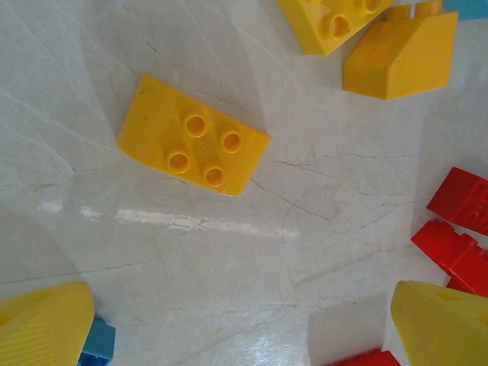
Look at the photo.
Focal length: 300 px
### Suppose the four-stud yellow brick at (194, 145) gets packed so it sits right over the yellow wedge. In the photo, does the four-stud yellow brick at (194, 145) move left or right?
Right.

### If I want to set a napkin beside the yellow wedge on the side away from the four-stud yellow brick at (194, 145), which side of the yellow wedge is that in the image, left or right?
Right.

### Pulling a blind down over this picture from the top, which disappears first: the yellow wedge or the four-stud yellow brick at (194, 145)?
The yellow wedge.

